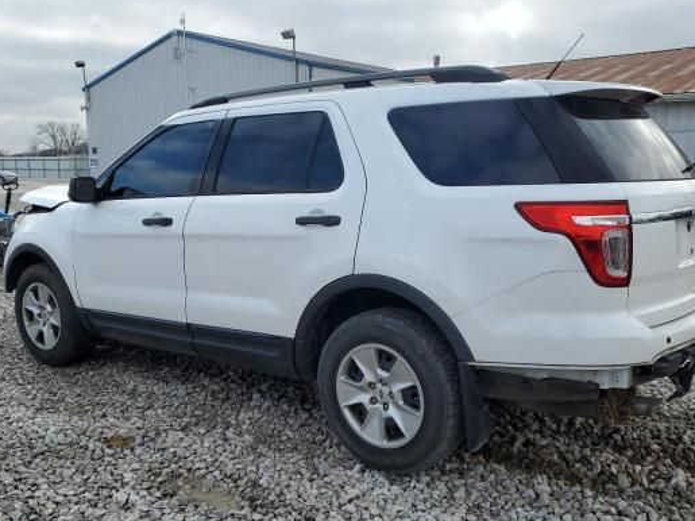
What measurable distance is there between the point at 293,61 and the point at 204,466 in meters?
18.0

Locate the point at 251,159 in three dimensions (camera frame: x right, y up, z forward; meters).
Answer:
(-0.55, 0.58, 3.82)

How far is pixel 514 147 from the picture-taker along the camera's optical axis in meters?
2.90

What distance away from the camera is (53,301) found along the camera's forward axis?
499 cm

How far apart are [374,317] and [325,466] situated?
0.87 m

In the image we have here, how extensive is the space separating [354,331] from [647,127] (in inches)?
69.8

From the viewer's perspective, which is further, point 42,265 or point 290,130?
point 42,265

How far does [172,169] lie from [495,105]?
7.17 ft

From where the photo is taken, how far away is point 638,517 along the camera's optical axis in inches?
114

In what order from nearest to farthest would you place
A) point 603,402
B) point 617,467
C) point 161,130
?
point 603,402 → point 617,467 → point 161,130

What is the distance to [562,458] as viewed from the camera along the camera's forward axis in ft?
11.3

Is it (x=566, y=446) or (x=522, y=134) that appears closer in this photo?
(x=522, y=134)

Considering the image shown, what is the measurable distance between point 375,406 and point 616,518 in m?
1.20

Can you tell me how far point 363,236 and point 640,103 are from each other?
5.26 ft

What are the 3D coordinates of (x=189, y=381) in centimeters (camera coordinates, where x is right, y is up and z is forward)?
(-113, -87, 472)

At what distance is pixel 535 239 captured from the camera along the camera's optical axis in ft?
8.89

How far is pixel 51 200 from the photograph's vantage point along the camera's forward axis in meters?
5.06

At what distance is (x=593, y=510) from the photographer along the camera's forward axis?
2961mm

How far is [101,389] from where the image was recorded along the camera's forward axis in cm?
462

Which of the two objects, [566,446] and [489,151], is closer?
[489,151]

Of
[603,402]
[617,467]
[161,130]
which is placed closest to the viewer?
[603,402]

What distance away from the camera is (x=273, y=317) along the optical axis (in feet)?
11.8

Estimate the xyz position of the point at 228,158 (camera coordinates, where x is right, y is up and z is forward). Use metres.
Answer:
(-0.71, 0.61, 3.94)
